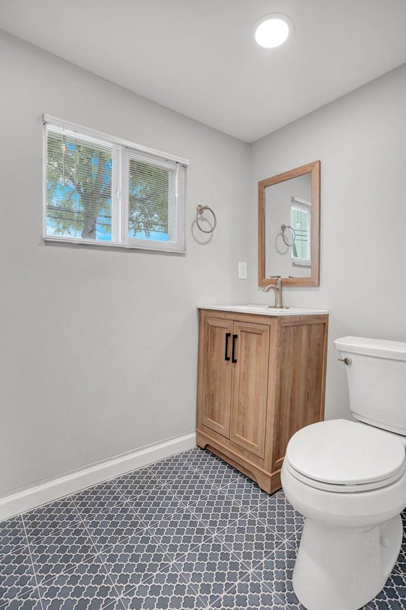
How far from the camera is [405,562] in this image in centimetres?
132

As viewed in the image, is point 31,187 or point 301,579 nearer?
point 301,579

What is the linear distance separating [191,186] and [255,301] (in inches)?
39.1

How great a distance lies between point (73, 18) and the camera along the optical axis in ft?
4.66

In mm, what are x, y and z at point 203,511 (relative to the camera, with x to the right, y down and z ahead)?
(2, 1031, 1604)

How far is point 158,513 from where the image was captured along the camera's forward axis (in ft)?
5.18

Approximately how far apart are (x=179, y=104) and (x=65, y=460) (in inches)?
87.0

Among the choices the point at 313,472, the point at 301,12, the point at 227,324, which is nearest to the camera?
the point at 313,472

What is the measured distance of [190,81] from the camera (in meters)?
1.82

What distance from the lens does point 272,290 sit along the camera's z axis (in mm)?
2383

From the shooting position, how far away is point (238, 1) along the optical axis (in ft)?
4.33

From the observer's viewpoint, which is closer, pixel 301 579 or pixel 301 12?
pixel 301 579

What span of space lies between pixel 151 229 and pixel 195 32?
3.30 feet

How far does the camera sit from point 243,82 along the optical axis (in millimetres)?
1827

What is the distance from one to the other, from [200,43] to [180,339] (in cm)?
163

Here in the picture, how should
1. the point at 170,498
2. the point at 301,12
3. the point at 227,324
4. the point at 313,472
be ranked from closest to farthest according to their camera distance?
the point at 313,472 < the point at 301,12 < the point at 170,498 < the point at 227,324

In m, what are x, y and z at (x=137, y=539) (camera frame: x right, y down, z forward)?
(-0.29, 1.03, 1.41)

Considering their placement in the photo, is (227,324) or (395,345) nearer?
(395,345)

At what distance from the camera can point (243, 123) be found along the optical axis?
226 cm

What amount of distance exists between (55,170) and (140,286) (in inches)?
30.2

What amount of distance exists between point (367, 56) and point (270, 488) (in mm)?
2295

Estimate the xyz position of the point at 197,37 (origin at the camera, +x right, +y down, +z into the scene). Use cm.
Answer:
(-3, -126, 151)

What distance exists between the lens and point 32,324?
5.27 feet
